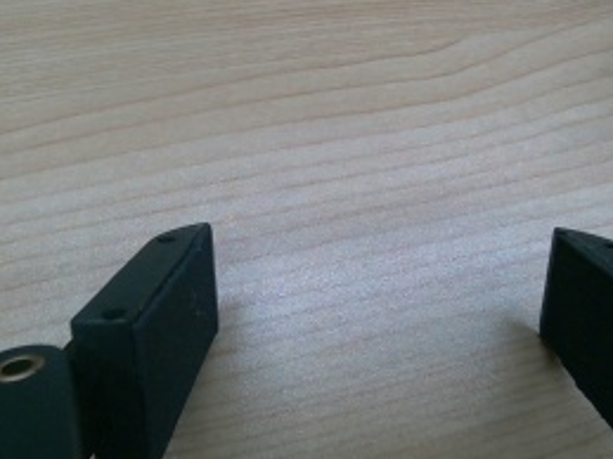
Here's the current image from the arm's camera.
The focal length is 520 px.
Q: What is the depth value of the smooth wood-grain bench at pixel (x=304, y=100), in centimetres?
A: About 14.0 centimetres.
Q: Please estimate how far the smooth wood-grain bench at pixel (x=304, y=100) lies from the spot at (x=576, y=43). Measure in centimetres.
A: About 8.4 centimetres.
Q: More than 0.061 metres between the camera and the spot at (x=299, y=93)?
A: Yes.
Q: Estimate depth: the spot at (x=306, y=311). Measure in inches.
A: About 4.4 inches.
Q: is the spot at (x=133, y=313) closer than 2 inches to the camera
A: No.
